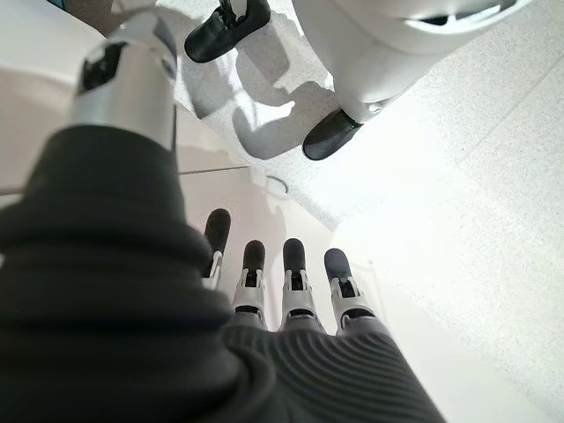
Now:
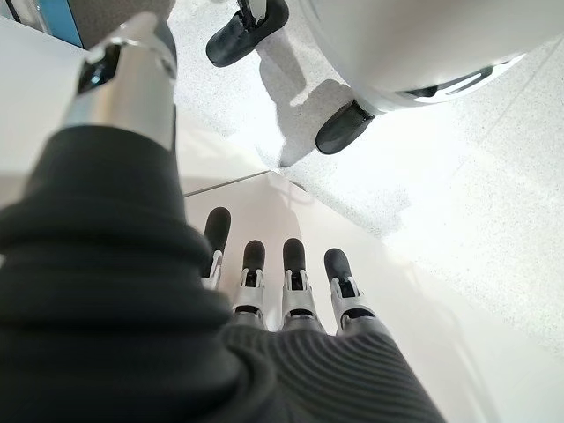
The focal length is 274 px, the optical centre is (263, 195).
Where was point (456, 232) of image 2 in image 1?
[427, 248]
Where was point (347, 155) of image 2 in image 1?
[334, 161]
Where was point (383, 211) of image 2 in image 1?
[360, 221]
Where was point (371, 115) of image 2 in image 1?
[359, 123]
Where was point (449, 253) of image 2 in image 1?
[418, 268]
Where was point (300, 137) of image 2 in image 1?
[288, 136]
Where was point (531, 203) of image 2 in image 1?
[500, 227]
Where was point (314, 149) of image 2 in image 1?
[301, 153]
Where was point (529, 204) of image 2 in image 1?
[497, 229]
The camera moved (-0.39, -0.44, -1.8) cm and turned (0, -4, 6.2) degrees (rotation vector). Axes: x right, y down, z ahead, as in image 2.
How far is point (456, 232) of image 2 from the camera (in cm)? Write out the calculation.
In image 1: (427, 248)
Lens distortion: too large to triangulate
Depth ≈ 58.0 cm
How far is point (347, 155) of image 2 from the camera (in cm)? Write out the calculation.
In image 1: (334, 161)
Lens distortion: small
Corrected for the turn = (334, 161) rotated by (0, 4, -6.2) degrees = (351, 152)
Disparity in x = 351 - 347 = 4 px, too small to triangulate
Depth ≈ 59.5 cm
